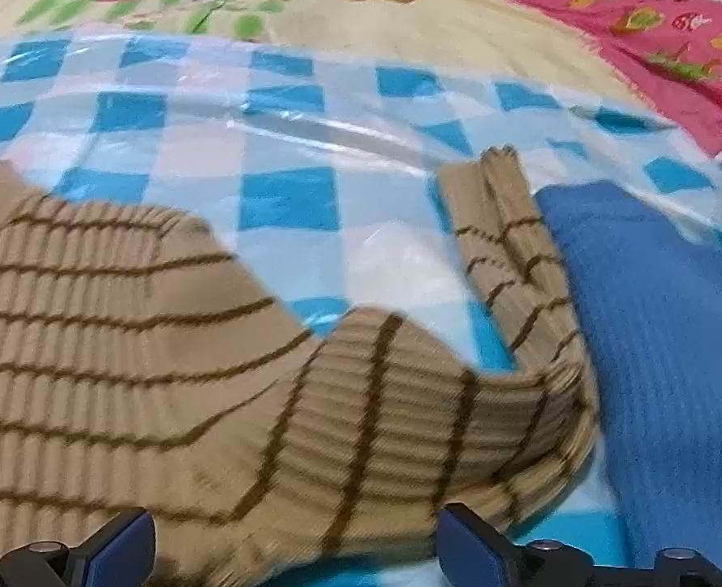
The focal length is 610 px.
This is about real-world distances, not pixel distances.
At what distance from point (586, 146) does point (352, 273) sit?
0.870 ft

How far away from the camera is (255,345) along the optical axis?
0.804 feet

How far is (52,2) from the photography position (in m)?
0.687

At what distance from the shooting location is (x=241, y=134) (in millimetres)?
380

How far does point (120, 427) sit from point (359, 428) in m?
0.084

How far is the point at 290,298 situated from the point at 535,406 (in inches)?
5.07

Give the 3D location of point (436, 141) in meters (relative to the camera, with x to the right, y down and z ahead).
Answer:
(0.050, -0.100, 0.388)

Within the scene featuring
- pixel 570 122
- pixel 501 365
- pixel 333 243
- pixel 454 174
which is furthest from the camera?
pixel 570 122

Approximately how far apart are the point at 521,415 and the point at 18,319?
0.671 ft

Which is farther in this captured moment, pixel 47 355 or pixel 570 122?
pixel 570 122

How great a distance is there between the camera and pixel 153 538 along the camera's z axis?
0.388 feet

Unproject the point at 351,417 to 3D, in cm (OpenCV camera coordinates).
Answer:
(-0.3, 3.6, 17.7)

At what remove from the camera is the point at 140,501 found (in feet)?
0.560

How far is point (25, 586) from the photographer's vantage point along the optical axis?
69mm

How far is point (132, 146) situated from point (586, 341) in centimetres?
29.4

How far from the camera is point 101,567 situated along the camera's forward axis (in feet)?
0.297

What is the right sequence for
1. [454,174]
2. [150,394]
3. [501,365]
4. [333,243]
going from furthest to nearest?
[454,174]
[333,243]
[501,365]
[150,394]

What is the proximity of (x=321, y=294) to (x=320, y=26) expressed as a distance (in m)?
0.468

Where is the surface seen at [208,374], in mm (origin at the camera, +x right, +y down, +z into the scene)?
(-58, 30, 224)

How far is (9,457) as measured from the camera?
17.9 centimetres

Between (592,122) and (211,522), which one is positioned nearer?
(211,522)

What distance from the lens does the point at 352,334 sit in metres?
0.189
